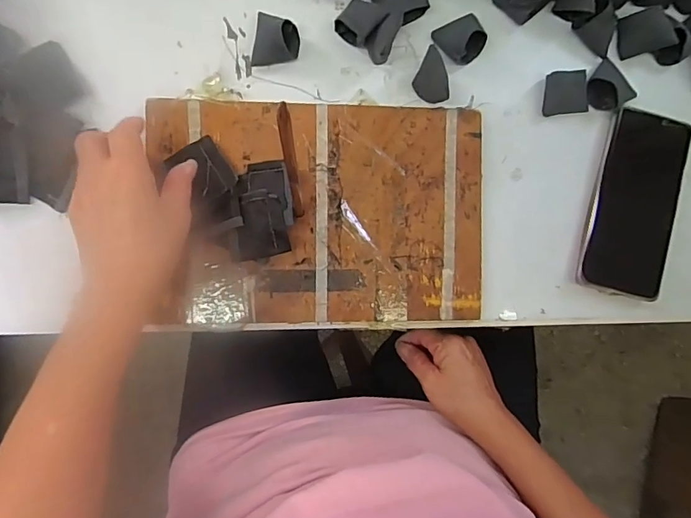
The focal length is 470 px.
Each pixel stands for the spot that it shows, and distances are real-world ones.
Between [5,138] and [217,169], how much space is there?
0.159 m

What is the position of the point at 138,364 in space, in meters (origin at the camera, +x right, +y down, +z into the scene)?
(-0.200, 0.102, 0.450)

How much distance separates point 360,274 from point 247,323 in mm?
100

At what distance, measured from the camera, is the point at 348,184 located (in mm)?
383

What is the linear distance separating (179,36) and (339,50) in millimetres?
133

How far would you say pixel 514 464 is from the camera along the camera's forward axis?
38.0cm

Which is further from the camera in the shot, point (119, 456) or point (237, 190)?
point (119, 456)

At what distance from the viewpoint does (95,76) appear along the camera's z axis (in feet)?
1.226

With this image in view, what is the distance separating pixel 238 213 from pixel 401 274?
140mm

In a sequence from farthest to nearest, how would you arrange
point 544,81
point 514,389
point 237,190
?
point 514,389
point 544,81
point 237,190

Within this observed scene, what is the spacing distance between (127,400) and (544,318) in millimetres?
393

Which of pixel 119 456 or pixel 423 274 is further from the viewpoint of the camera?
pixel 119 456

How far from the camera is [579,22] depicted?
40.5 cm

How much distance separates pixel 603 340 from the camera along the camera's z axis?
1.211 meters

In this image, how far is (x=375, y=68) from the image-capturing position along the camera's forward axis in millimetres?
398

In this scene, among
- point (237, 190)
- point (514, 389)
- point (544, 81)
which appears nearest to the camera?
point (237, 190)

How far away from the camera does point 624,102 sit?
1.373ft

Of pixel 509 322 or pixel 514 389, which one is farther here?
pixel 514 389

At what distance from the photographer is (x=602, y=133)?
41.2 cm

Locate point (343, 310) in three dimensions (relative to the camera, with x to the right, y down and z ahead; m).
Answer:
(-0.001, 0.043, 0.382)

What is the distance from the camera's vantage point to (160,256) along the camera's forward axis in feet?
0.960

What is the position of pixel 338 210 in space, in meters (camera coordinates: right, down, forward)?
(-0.006, -0.040, 0.382)

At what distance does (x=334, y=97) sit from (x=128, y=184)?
18.8cm
